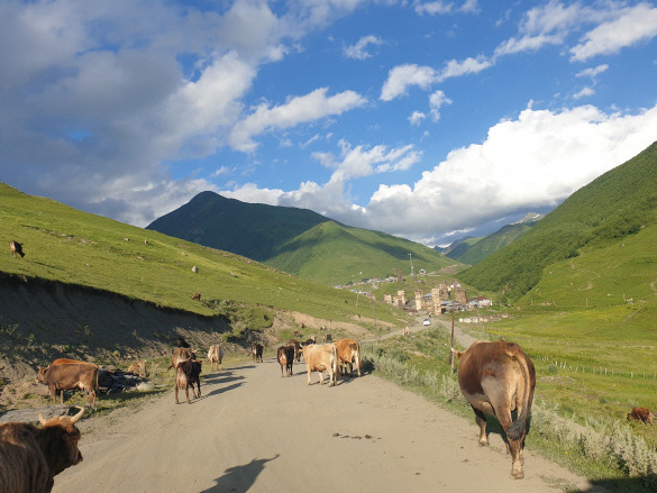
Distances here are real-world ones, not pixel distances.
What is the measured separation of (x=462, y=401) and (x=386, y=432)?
15.2ft

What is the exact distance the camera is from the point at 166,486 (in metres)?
8.37

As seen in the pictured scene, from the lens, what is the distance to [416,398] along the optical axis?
51.9 ft

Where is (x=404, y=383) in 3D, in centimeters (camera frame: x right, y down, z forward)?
(388, 702, 1872)

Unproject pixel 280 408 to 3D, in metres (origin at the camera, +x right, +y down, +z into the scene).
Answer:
(-2.03, 6.80, 15.31)

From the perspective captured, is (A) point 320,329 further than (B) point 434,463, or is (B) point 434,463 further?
(A) point 320,329

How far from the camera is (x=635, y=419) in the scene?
60.3 feet

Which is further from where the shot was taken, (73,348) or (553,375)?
(553,375)

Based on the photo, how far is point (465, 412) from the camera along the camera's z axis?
13017 millimetres

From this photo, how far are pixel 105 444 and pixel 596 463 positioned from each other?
13.8m

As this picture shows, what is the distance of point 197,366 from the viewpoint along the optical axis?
18.6 m

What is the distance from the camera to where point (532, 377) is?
8.51 m

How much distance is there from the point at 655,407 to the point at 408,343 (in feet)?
81.2

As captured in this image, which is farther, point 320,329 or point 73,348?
point 320,329

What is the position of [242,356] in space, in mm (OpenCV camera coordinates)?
(-9387, 12009, 39633)

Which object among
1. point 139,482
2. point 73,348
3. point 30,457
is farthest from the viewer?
point 73,348

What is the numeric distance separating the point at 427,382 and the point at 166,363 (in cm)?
2071

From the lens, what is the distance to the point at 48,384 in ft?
51.0

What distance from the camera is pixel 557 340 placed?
70.3m

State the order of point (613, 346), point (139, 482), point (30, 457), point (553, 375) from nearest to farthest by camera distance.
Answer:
point (30, 457) → point (139, 482) → point (553, 375) → point (613, 346)

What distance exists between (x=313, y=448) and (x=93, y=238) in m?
78.2

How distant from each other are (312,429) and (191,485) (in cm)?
461

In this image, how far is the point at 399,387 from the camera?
18.0m
